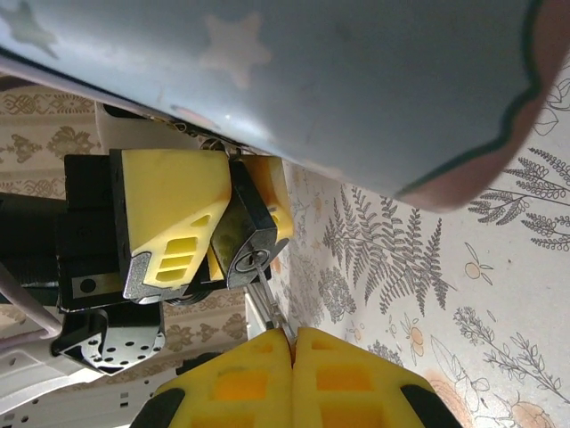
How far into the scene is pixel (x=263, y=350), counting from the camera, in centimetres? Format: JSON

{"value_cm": 7.8}

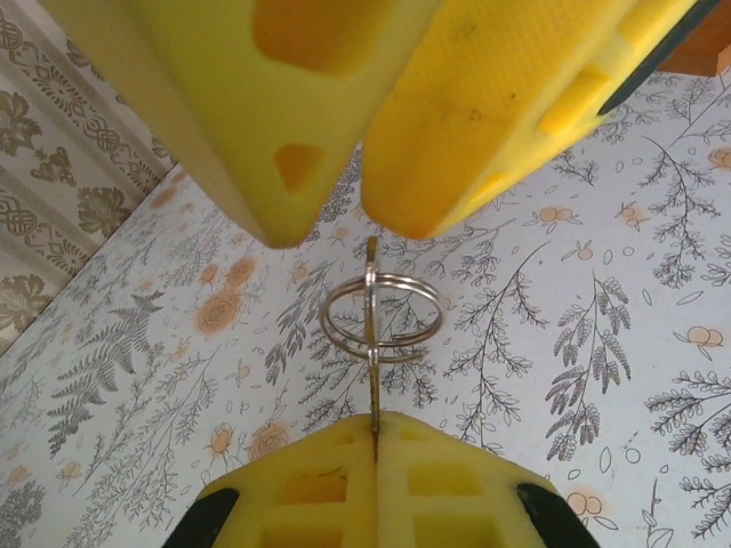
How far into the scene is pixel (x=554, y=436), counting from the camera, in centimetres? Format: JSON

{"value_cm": 20.9}

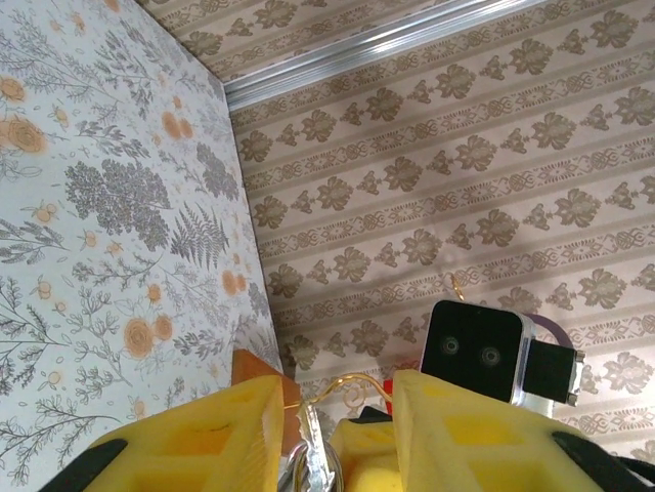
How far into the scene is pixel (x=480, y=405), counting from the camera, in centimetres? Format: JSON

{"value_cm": 7.3}

